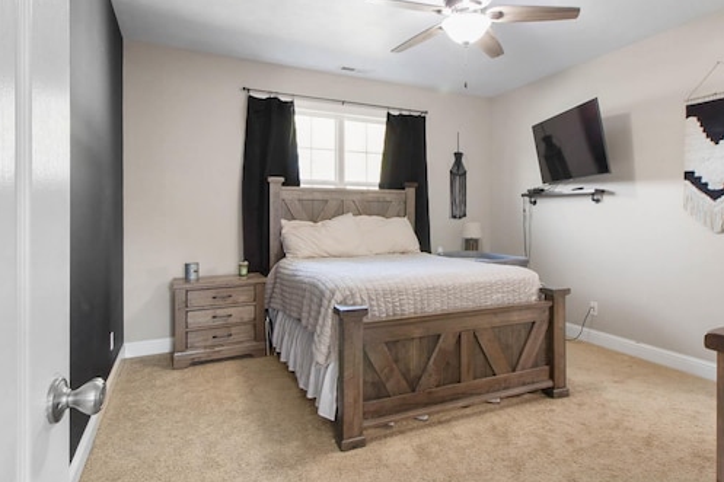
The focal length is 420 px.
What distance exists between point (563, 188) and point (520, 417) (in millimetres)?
2526

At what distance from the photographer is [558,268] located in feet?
14.0

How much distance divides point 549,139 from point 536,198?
0.77m

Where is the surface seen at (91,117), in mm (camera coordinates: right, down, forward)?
(-1447, -675, 2382)

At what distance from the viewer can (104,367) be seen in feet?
9.11

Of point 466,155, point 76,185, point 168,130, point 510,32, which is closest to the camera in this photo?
point 76,185

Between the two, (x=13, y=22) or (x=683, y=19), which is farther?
(x=683, y=19)

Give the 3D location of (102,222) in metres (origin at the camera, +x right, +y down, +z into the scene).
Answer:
(-1.57, -0.12, 2.73)

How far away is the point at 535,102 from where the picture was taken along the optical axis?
4453mm

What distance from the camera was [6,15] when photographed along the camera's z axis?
1.75 feet

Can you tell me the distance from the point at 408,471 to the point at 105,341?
206 centimetres

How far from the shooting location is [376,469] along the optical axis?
2050 millimetres

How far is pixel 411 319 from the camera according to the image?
2403 millimetres

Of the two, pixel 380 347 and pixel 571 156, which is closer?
pixel 380 347

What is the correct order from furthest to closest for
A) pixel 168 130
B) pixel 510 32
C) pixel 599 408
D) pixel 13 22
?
pixel 168 130 > pixel 510 32 > pixel 599 408 > pixel 13 22

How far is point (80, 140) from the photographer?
2129mm

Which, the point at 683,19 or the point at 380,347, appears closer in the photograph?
the point at 380,347

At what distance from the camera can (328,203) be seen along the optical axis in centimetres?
438

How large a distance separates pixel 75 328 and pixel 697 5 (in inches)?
166

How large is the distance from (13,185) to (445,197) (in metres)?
4.73

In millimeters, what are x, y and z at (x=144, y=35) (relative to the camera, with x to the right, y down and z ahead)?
(-1785, -1717, 3601)

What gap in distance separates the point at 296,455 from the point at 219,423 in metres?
0.63

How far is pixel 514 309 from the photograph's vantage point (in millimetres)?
2646
